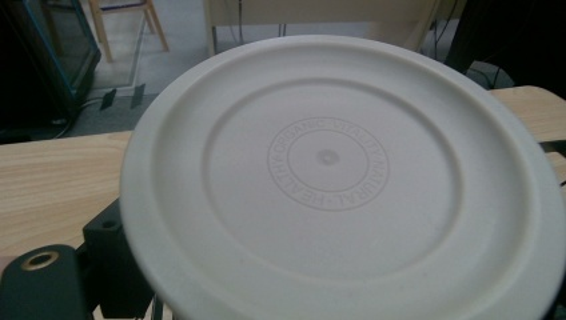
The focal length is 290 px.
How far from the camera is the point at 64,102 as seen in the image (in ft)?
3.787

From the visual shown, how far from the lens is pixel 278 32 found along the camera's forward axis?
2.015 meters

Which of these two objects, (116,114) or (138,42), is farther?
(138,42)

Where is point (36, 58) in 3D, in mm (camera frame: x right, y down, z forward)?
(-851, -354, 994)

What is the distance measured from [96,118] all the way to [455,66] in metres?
1.631

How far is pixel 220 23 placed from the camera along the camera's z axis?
1.291 metres

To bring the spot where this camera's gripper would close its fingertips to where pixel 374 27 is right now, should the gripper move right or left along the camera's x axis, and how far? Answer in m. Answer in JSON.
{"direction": "right", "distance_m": 0.615}

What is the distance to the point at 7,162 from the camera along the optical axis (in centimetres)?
27.0

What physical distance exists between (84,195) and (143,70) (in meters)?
1.624

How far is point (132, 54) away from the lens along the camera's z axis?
176.6cm

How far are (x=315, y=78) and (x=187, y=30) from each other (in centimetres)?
225.3

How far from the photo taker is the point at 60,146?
0.948 feet

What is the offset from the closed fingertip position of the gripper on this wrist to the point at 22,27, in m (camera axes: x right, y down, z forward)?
(-0.840, -0.431, 0.804)

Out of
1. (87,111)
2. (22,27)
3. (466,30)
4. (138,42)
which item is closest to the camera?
(22,27)

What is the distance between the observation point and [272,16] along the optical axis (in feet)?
4.338

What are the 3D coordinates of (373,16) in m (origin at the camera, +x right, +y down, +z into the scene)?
(0.465, -0.743, 1.489)

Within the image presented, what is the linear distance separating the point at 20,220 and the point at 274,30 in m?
2.060

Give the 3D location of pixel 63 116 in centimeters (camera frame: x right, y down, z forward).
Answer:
(-88.2, -17.5, 115.3)

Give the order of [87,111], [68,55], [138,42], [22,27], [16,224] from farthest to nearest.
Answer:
[138,42] → [87,111] → [68,55] → [22,27] → [16,224]

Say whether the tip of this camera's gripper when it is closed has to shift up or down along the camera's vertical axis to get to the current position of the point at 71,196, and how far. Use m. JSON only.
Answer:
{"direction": "down", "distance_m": 0.024}

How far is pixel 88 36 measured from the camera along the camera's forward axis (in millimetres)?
1481

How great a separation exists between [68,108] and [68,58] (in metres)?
0.260

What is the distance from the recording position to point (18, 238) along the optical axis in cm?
21.7

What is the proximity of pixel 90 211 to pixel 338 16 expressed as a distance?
4.837ft

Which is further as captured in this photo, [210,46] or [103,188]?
[210,46]

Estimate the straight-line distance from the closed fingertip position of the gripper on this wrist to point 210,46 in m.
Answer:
1.479

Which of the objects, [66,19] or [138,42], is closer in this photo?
[66,19]
